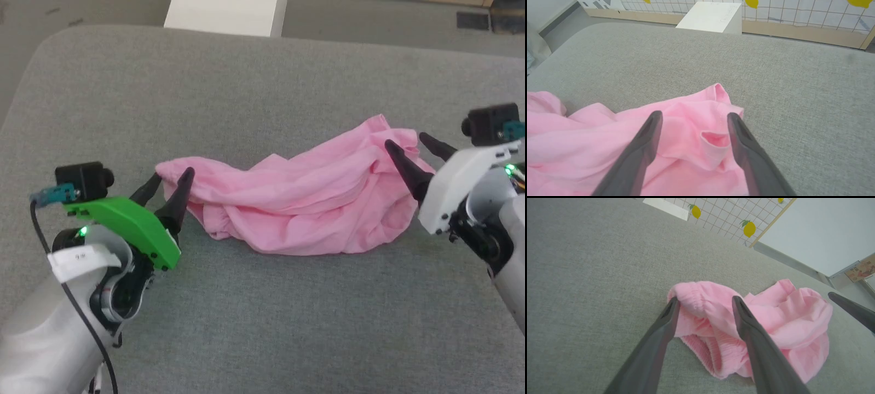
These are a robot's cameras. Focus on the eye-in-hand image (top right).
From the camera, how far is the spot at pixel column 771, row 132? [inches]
The spot at pixel column 771, row 132 sits about 6.0 inches away.
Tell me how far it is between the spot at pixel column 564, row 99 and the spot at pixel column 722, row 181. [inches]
The distance is about 10.7 inches.
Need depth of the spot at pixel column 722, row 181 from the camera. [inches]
Around 4.9 inches.
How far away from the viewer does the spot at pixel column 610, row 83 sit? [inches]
9.5 inches or so.
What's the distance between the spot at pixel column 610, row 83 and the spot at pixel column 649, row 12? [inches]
approx 32.6 inches
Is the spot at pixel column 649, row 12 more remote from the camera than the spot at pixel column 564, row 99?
Yes.
